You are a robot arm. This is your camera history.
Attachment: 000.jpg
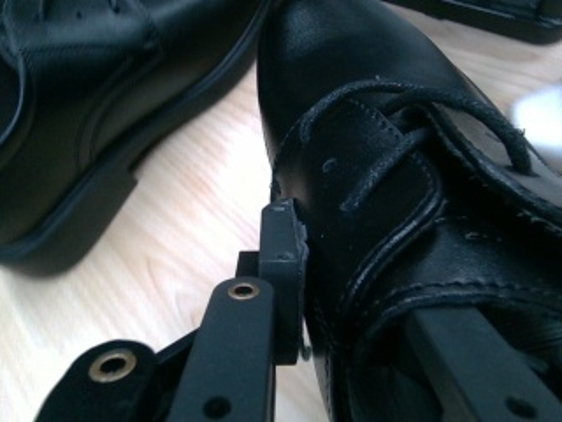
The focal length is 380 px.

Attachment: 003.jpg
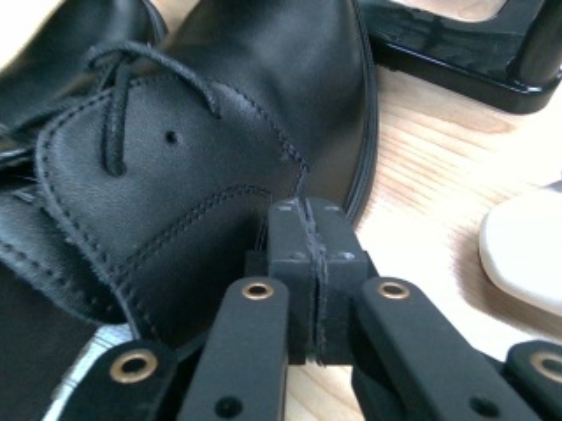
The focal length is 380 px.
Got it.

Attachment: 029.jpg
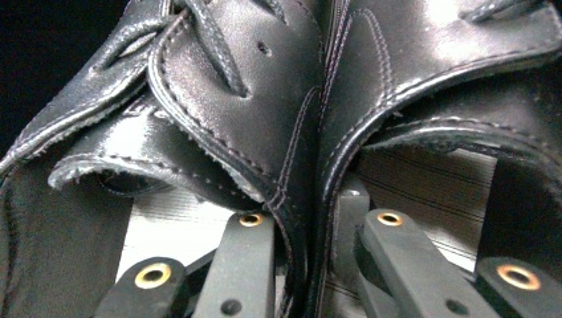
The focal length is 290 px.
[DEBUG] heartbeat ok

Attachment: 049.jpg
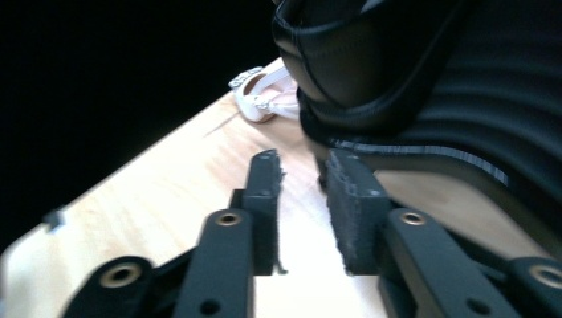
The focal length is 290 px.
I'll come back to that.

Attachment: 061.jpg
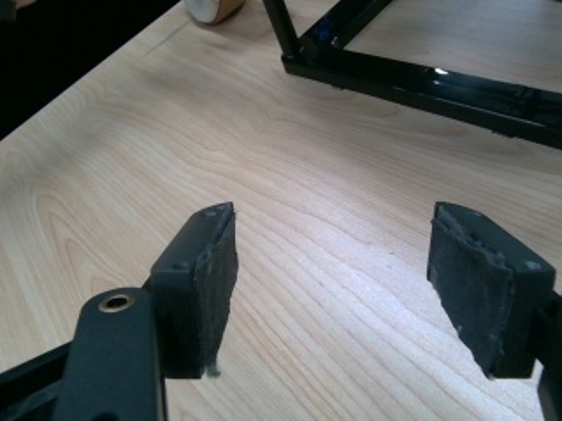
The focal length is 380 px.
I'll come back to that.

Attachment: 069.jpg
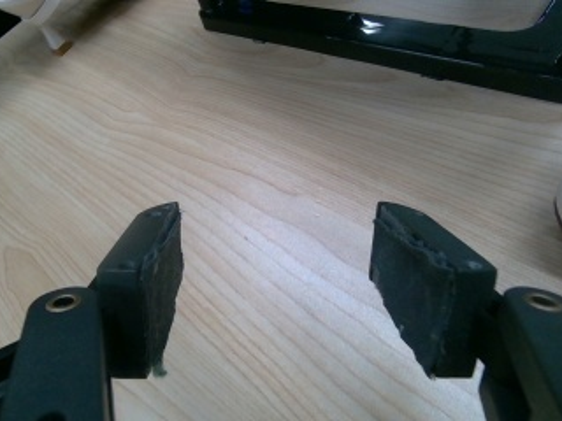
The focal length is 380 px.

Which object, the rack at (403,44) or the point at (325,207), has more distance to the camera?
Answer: the rack at (403,44)
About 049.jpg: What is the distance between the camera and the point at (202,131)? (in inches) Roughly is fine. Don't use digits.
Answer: eighteen inches
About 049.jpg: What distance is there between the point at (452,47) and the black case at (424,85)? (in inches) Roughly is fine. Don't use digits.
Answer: one inch
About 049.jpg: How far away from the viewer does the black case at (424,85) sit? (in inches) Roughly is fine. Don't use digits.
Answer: seven inches
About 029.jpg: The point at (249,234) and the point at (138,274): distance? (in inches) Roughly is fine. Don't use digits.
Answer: one inch
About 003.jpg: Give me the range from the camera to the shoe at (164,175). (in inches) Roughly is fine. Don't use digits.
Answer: three inches
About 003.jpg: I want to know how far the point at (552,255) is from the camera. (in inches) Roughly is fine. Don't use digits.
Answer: five inches
